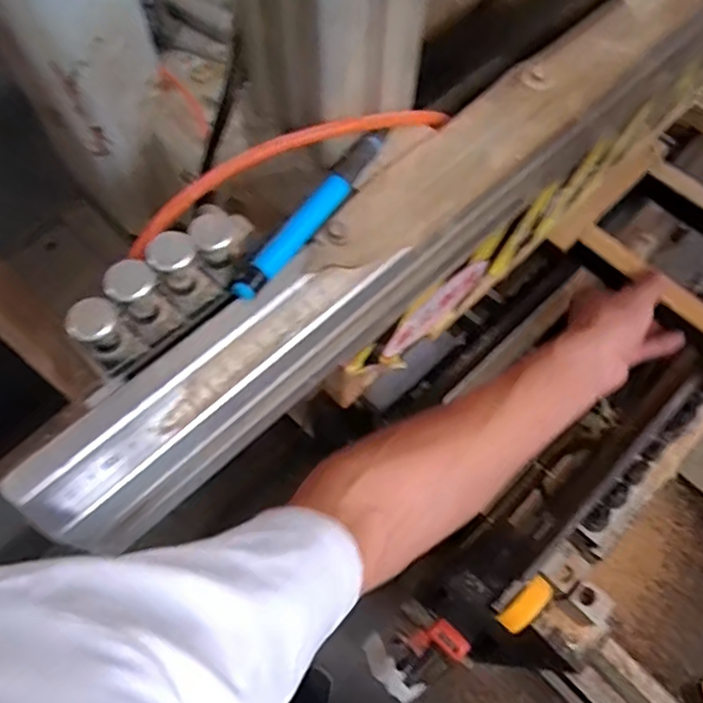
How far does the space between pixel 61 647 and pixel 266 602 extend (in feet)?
0.309

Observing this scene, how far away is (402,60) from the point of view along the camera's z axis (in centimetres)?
29.9

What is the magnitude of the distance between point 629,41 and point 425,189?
0.567ft

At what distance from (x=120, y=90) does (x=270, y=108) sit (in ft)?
1.992

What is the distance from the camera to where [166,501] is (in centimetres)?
31.0

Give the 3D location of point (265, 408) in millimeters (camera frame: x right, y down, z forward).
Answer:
(-46, 30, 323)

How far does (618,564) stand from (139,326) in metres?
1.525

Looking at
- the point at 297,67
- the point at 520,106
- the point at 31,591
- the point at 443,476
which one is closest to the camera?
the point at 31,591

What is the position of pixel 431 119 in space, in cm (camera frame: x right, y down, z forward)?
(4.3, -12.6, 33.2)

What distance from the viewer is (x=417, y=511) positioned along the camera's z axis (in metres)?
0.390

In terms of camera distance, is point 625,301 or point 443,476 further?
point 625,301

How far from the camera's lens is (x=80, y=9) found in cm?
69.2

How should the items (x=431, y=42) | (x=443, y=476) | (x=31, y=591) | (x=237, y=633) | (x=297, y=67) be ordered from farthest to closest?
(x=431, y=42)
(x=443, y=476)
(x=297, y=67)
(x=237, y=633)
(x=31, y=591)

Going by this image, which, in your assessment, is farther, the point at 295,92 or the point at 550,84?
the point at 550,84

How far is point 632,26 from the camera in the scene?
14.73 inches

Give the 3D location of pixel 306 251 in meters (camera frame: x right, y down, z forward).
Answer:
(-0.022, -0.048, 0.293)

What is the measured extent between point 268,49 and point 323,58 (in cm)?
4.6

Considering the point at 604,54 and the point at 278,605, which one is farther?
the point at 604,54

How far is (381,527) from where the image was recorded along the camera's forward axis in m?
0.378

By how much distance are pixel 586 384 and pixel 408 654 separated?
732mm

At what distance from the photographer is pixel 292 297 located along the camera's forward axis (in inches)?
11.40

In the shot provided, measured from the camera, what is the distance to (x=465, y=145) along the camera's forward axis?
0.326 meters

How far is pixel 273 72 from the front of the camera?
0.983 feet
